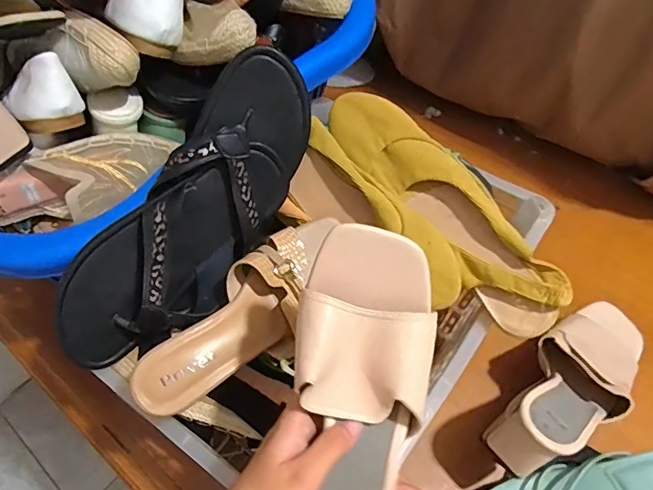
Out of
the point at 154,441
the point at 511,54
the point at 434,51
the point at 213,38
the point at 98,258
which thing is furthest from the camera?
the point at 434,51

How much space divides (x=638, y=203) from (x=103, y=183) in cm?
72.5

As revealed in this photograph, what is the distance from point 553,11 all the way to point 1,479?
5.205ft

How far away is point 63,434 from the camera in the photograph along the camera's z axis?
126.6 centimetres

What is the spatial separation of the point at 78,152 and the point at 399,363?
0.361 metres

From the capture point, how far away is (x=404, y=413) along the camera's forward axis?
336 mm

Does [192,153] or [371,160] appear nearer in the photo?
[192,153]

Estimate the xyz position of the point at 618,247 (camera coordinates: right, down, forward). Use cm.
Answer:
(38.5, 0.8, 73.9)

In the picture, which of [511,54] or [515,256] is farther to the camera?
[511,54]

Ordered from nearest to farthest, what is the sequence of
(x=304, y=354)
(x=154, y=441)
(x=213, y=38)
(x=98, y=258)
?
(x=304, y=354)
(x=98, y=258)
(x=213, y=38)
(x=154, y=441)

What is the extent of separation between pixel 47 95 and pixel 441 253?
15.33 inches

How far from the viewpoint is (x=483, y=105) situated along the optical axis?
32.36 inches

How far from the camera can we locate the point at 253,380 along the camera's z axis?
1.542 feet

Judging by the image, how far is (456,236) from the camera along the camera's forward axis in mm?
513

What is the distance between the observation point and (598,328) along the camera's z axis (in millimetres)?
628

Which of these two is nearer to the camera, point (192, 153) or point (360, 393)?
point (360, 393)

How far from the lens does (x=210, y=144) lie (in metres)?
0.419

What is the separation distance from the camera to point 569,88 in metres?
0.693

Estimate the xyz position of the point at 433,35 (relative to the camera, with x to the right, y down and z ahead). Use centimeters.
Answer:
(14.6, -29.9, 76.9)

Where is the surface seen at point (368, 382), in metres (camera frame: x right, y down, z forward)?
(0.025, 0.092, 0.329)

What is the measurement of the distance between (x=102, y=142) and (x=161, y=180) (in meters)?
0.104

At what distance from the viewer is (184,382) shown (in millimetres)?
389
